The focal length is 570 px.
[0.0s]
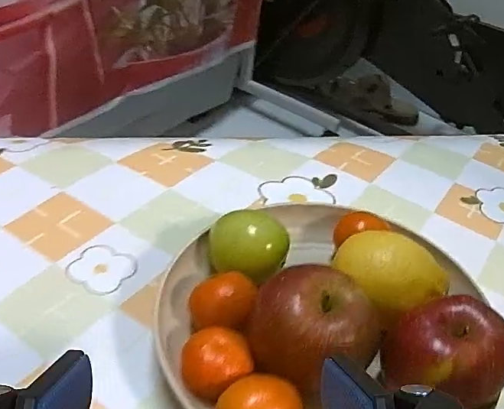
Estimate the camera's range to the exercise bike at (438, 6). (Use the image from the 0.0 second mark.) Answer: 100.6 cm
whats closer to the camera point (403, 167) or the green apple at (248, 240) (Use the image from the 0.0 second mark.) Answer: the green apple at (248, 240)
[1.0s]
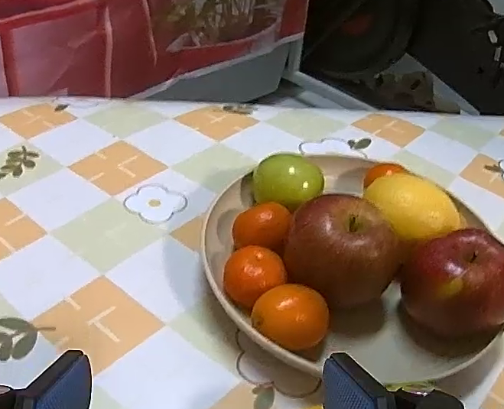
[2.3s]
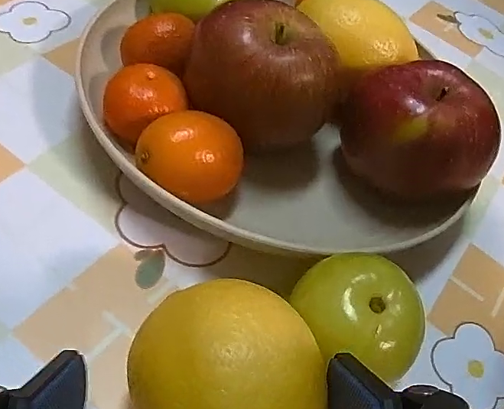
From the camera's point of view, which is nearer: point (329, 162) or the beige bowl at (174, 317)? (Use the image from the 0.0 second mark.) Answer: the beige bowl at (174, 317)
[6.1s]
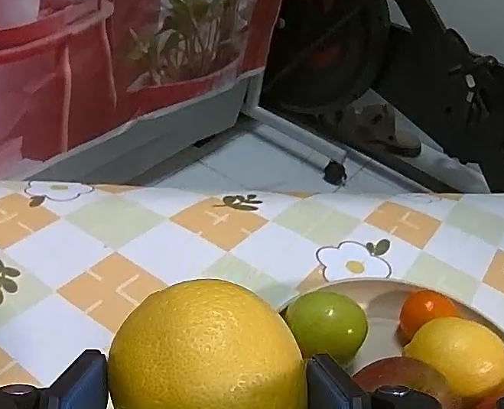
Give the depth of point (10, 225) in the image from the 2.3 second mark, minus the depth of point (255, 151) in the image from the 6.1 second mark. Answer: -124.0 cm
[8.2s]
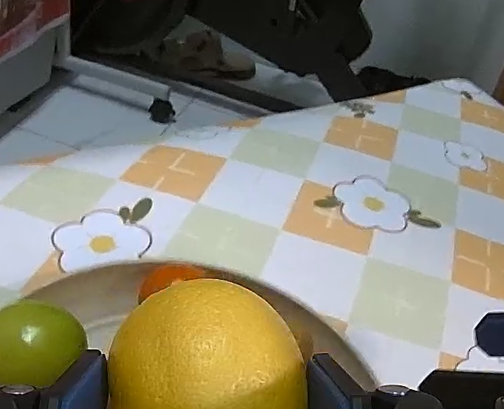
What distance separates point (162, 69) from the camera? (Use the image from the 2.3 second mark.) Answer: 23.4 cm
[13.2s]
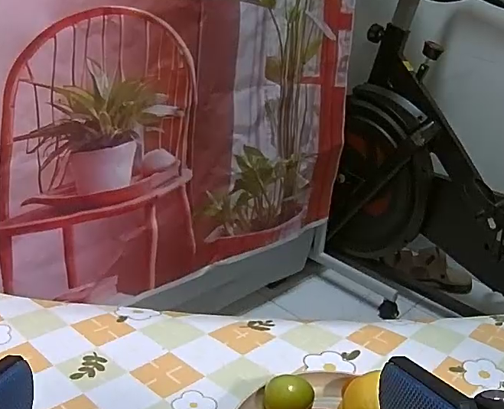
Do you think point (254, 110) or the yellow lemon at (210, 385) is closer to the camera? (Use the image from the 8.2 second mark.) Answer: the yellow lemon at (210, 385)
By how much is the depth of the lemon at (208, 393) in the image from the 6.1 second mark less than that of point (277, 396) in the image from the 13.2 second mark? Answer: 37.2 cm
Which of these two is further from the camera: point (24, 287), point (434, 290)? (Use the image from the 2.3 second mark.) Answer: point (434, 290)
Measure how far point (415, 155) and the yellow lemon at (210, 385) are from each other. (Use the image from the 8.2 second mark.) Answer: 35.5 cm
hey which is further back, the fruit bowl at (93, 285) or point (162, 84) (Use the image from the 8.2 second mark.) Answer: point (162, 84)
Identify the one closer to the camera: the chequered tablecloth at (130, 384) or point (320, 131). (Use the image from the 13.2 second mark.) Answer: the chequered tablecloth at (130, 384)
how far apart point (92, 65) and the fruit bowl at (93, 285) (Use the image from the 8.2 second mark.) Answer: 112.4 cm
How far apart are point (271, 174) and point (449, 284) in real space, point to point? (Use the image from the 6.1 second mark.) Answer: 98.7 cm
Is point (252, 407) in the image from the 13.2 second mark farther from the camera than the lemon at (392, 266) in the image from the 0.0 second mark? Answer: yep
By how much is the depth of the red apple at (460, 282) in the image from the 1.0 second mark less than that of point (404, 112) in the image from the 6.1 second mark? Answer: 108.5 cm
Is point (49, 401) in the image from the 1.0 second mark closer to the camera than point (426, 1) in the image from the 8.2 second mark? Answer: yep
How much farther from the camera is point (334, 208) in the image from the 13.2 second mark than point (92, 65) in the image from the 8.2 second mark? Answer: 40.4 cm
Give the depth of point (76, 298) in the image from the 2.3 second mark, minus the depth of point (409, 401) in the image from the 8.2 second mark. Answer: 9.4 cm
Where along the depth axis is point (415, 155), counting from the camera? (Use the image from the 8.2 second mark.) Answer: 44.5 cm
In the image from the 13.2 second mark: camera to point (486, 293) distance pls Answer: 165.2 cm
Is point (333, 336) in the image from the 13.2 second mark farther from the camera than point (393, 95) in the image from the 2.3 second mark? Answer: yep
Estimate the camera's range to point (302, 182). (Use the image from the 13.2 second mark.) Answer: 147.8 cm
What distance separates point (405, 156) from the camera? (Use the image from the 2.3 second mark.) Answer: 22.2 cm
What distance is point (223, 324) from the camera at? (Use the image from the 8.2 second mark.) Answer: 13.8 cm
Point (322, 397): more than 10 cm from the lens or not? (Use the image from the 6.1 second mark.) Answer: yep
